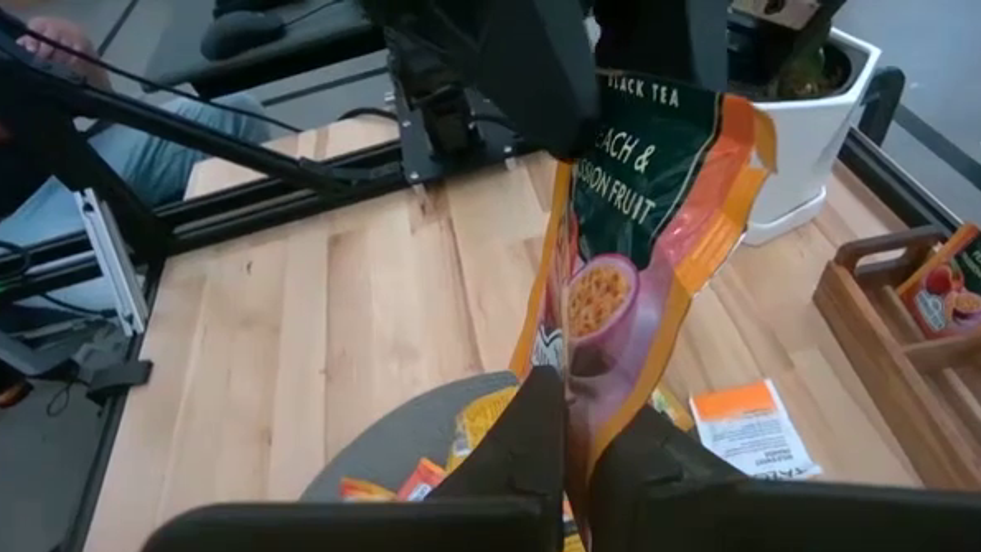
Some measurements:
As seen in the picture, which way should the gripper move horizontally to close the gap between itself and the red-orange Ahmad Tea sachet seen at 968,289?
right
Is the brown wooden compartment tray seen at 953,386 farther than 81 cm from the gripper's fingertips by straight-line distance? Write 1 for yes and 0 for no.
0
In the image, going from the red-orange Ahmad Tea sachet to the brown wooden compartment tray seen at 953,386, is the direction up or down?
down
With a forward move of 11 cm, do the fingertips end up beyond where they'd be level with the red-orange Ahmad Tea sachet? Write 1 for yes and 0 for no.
0
